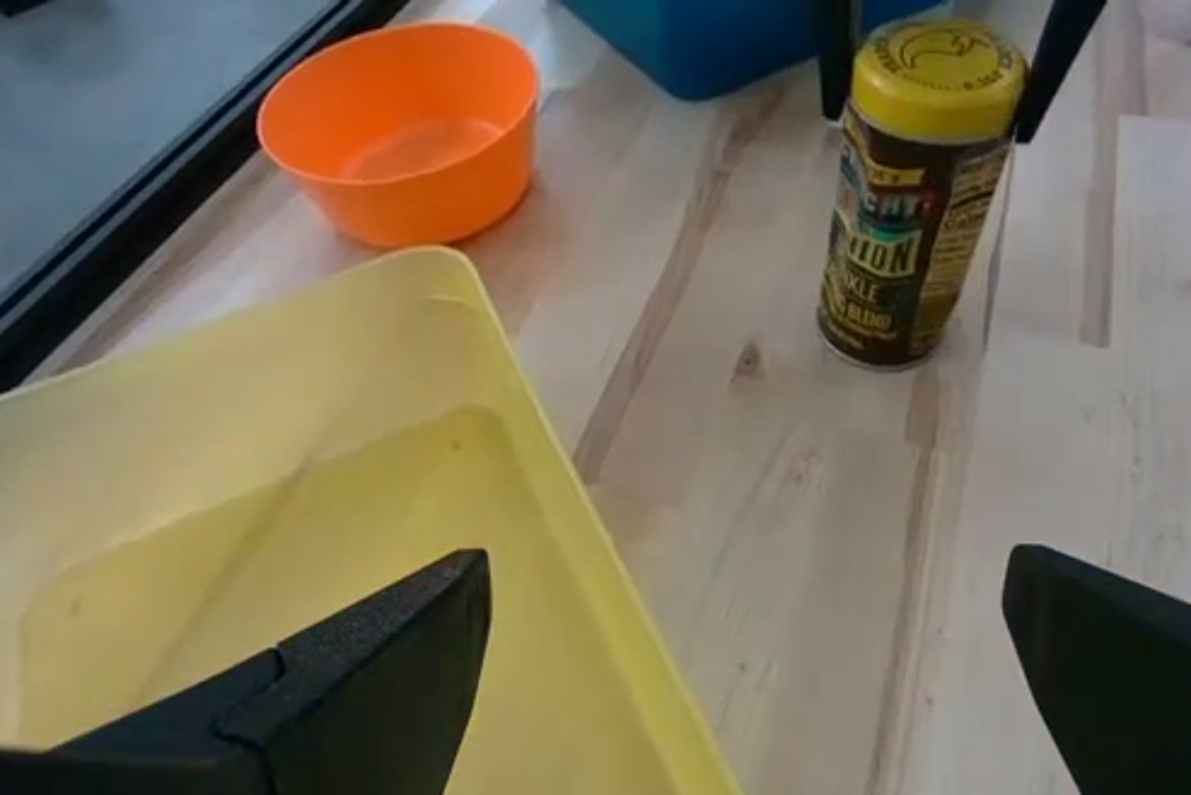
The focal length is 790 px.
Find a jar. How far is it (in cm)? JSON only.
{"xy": [909, 206], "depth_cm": 23.2}
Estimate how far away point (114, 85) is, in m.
2.073
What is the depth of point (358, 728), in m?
0.071
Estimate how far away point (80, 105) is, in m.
2.027
